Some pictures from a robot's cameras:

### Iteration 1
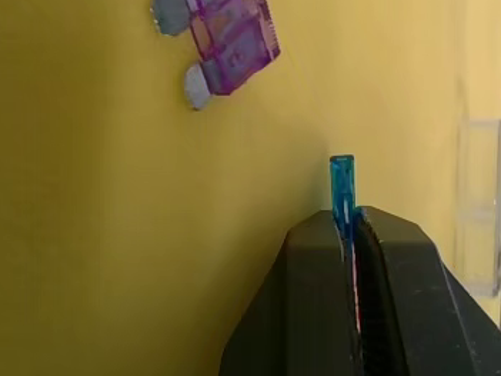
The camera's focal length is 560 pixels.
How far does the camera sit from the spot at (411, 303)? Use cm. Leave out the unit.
6.6
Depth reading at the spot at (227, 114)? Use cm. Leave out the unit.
8.5

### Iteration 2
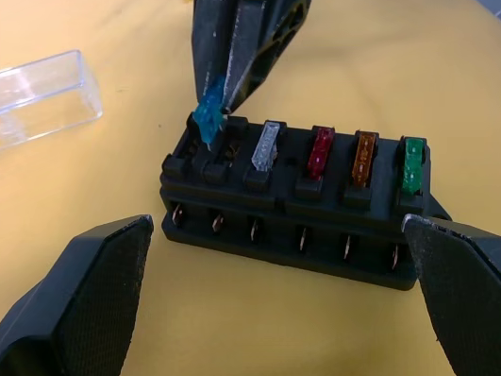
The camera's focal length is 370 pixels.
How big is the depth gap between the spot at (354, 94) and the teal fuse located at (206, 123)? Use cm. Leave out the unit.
6.4
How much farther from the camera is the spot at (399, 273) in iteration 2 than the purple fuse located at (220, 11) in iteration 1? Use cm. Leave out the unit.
5.0
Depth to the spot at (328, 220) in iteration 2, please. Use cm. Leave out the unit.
12.6
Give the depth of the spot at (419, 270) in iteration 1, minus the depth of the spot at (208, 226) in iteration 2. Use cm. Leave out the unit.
-7.5
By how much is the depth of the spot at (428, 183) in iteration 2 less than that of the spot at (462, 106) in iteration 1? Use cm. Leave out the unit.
18.4
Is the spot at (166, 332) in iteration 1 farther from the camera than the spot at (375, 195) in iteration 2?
No.
